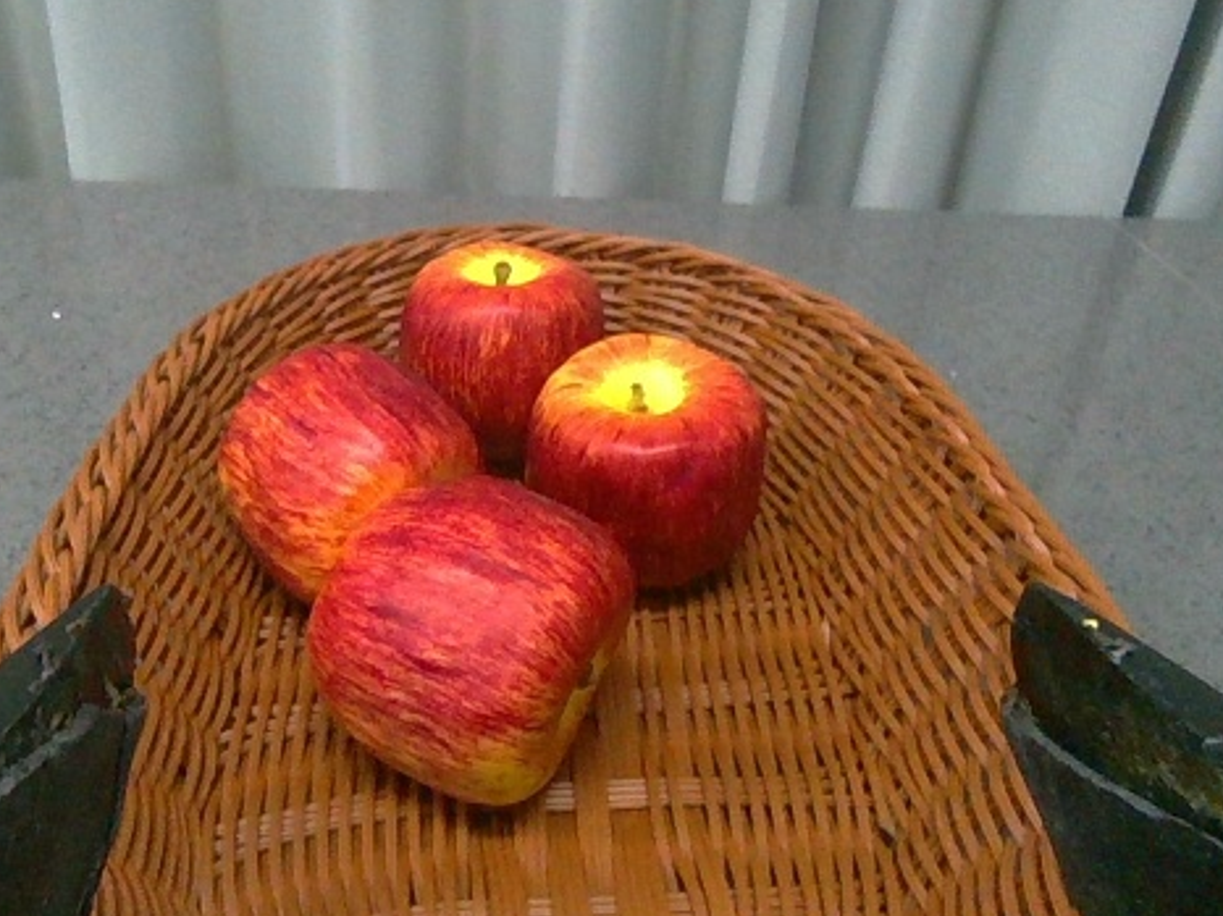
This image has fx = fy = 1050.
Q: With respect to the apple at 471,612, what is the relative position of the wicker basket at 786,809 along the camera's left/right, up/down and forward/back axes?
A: Right: 7.4 cm, down: 5.3 cm, forward: 2.8 cm.
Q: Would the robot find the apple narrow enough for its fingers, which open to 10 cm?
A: Yes.
